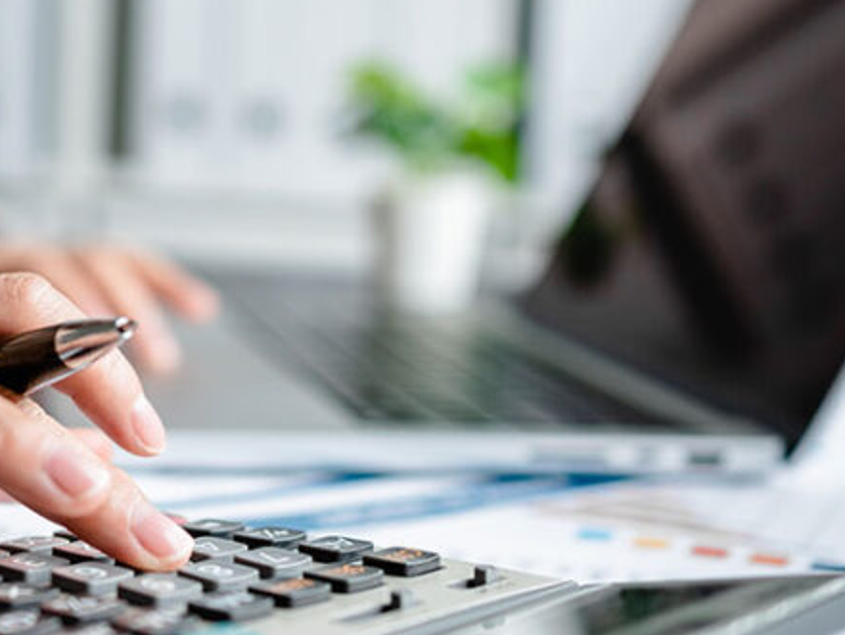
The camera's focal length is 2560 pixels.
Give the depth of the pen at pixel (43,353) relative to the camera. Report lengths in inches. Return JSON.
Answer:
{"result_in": 22.4}
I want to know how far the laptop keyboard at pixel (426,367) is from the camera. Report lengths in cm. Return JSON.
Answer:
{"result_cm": 86.7}
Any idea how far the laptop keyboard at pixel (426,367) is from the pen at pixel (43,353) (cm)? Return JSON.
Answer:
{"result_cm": 31.8}
